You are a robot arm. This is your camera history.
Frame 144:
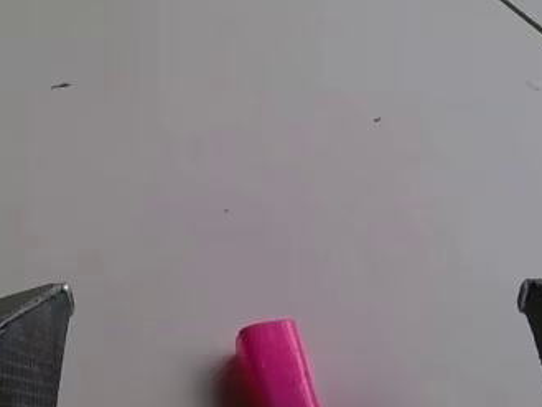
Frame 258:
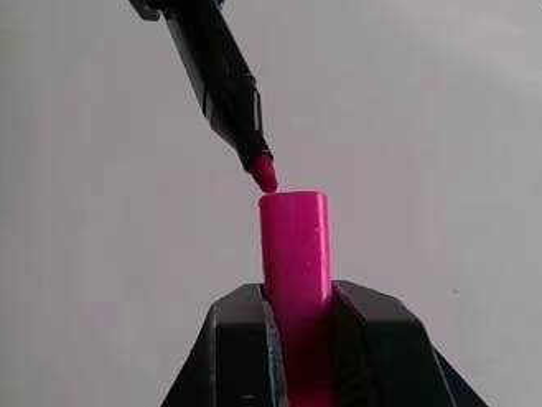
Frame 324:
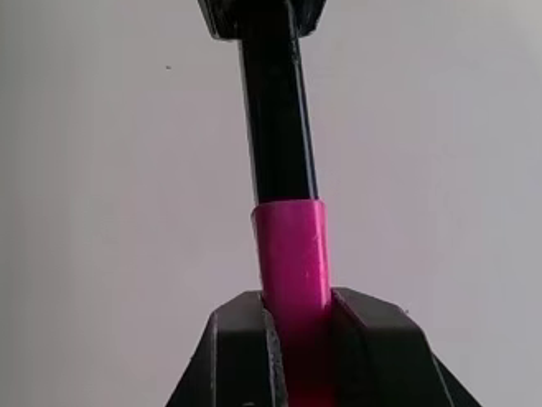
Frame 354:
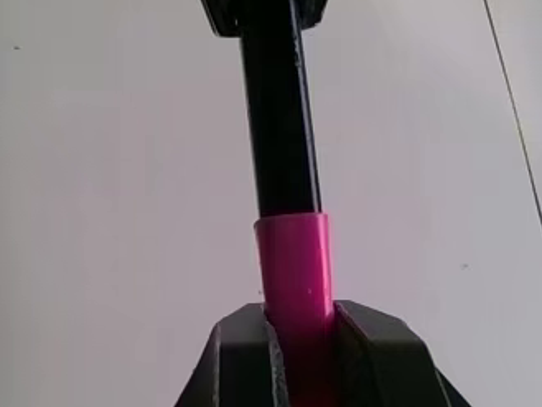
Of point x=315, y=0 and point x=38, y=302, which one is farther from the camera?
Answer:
point x=38, y=302
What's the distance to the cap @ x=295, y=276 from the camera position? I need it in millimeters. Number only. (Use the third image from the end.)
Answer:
95
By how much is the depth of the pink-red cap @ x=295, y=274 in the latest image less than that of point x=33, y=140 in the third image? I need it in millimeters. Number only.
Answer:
66
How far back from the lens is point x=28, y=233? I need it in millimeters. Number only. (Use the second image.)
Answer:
183
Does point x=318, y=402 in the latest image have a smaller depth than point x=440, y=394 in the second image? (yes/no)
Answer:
no
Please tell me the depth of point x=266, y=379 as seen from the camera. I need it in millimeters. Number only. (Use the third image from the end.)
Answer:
68
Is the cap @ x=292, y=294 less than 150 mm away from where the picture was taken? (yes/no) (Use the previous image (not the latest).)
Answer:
yes
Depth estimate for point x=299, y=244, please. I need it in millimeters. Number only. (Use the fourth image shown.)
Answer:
94
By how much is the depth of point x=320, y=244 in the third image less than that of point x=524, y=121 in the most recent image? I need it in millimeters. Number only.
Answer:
153
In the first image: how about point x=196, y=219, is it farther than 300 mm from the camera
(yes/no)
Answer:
no
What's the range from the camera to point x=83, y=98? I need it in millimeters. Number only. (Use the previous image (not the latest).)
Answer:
168
